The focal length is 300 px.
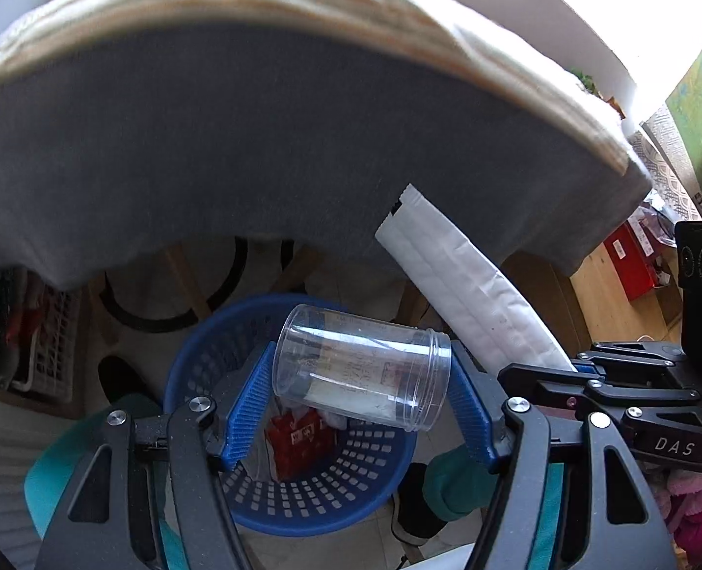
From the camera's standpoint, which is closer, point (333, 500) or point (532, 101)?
point (532, 101)

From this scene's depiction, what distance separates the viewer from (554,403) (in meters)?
0.10

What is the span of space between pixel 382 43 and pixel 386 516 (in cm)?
77.6

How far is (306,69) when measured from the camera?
0.370 ft

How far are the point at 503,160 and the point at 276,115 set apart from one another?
0.502 ft

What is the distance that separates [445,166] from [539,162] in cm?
7.9

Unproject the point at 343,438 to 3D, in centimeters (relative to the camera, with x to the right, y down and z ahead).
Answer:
(-1.3, 24.1, 43.2)

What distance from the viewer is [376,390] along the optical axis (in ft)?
0.32

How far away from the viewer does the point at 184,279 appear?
38.6cm

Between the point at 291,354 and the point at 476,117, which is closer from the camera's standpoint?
the point at 291,354

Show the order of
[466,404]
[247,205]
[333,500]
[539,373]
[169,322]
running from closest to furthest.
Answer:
[466,404], [539,373], [247,205], [333,500], [169,322]

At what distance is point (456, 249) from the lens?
0.13 metres

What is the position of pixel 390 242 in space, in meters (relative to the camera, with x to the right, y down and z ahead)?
(0.019, -0.021, 0.145)

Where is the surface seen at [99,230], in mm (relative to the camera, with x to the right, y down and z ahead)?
(-196, -39, 173)

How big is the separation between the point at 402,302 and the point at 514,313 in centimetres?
40.3

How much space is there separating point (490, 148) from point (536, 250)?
0.834 feet

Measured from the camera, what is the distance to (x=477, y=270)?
12.8 centimetres

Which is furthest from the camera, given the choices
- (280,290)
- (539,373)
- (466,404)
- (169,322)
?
(280,290)

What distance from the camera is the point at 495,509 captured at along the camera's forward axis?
0.145 feet

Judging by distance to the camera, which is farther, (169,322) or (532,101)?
(169,322)

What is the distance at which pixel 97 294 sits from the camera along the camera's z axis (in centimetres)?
40.9

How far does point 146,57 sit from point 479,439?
0.19 meters

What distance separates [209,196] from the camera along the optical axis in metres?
0.19
